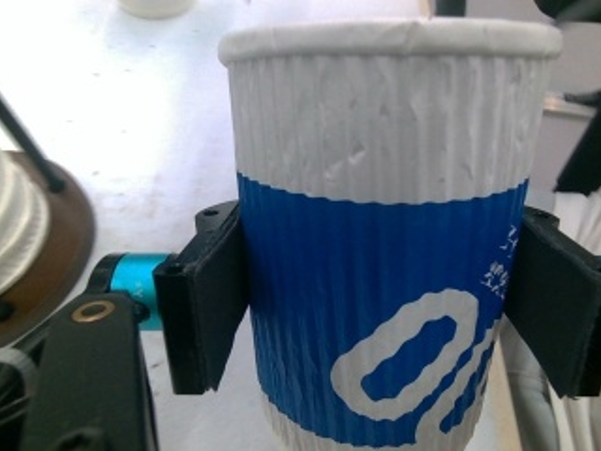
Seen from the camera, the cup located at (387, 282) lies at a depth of 7 cm.
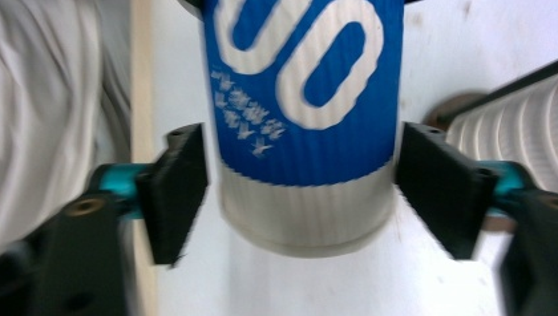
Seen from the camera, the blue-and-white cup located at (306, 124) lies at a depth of 9 cm.
